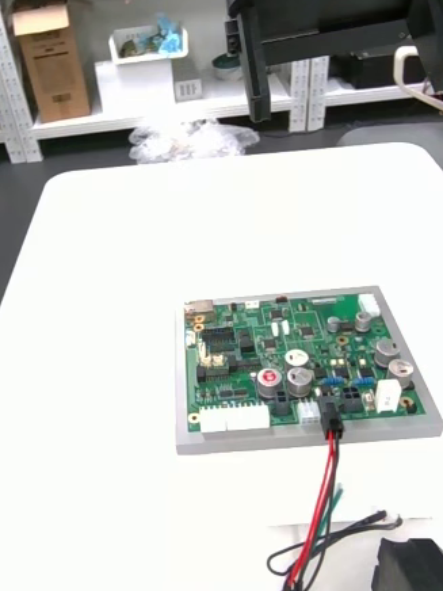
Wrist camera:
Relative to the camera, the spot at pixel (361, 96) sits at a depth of 285.4cm.
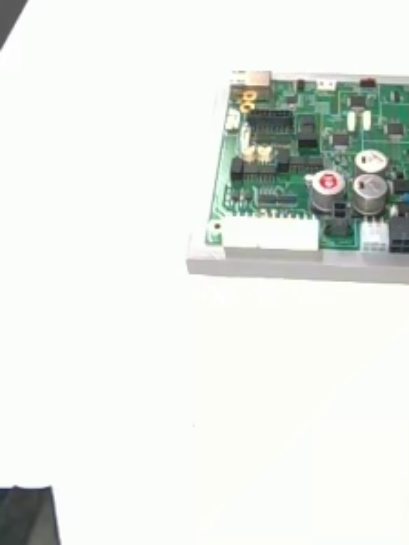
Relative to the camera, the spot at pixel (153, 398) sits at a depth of 50.1cm.
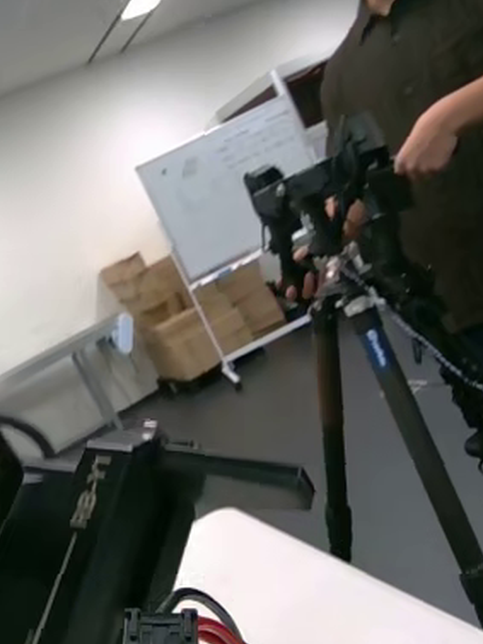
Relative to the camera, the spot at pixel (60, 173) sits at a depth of 516.9cm.
